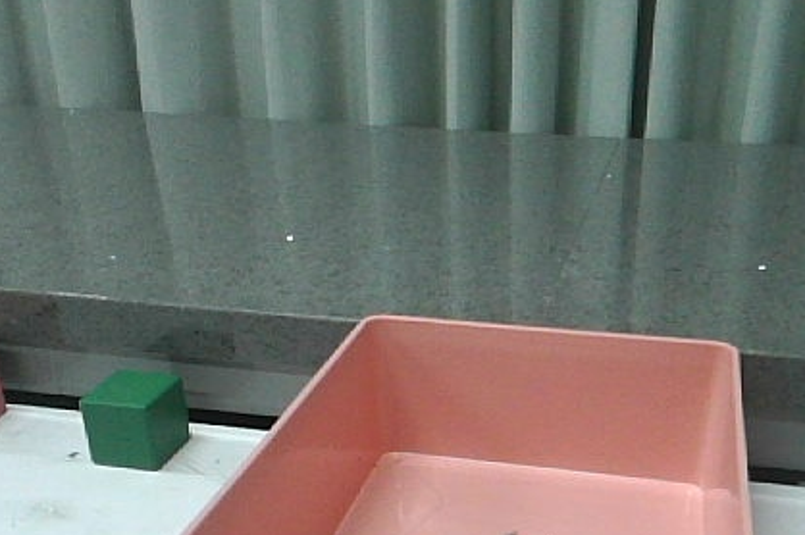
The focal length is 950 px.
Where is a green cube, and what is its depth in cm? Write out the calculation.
Position in the image: (137, 418)
Opposite edges: (134, 372), (134, 466)
Apparent size = 466 − 372 = 94 px
Actual size ≈ 6.5 cm
Depth = focal length × actual size / apparent size = 950 × 6.5 / 94 = 65.7 cm
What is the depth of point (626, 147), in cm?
110.4
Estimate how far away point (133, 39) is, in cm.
130.7
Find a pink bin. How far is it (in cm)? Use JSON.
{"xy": [440, 437], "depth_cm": 63.8}
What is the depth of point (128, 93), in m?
1.34
